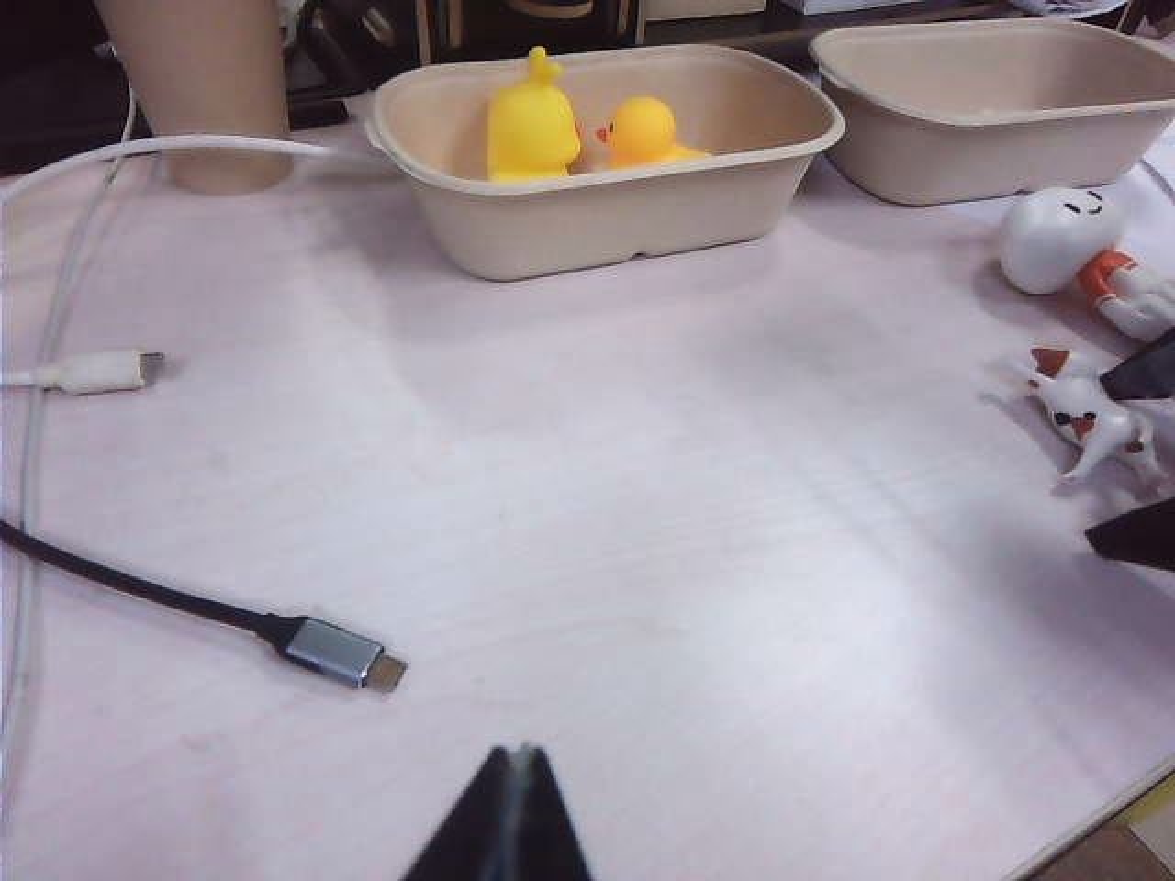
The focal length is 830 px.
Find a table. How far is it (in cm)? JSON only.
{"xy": [606, 533], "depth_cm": 24.0}
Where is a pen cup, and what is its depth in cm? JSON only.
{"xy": [199, 83], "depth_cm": 32.6}
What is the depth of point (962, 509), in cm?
25.4
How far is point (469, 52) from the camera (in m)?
0.36
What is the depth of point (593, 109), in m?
0.38
